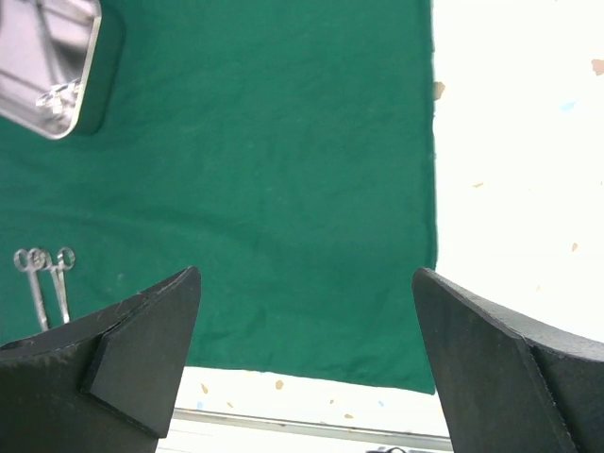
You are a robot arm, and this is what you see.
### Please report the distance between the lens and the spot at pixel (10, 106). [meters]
Around 0.450 m.

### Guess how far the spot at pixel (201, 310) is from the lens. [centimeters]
Around 44.2 cm.

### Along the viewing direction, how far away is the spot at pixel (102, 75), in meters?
Around 0.417 m.

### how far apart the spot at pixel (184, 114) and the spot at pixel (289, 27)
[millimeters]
Around 146 mm.

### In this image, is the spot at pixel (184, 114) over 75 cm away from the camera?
No.

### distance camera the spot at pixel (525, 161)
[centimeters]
Around 33.8 cm.

